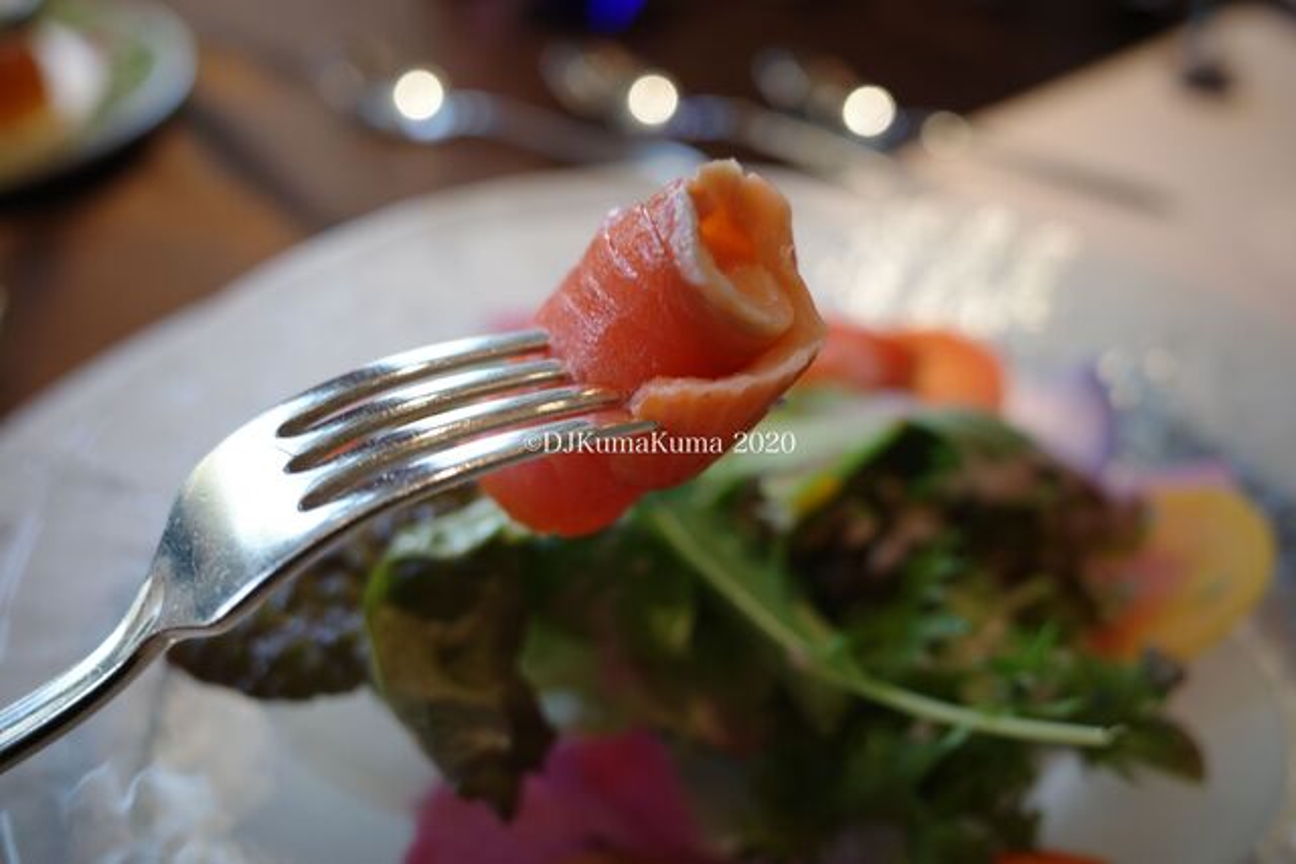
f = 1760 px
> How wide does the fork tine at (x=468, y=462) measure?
0.5 cm
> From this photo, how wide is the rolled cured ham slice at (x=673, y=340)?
3.1 cm
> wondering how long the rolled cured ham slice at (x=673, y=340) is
5.3 cm
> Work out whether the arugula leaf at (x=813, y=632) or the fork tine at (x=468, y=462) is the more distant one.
The arugula leaf
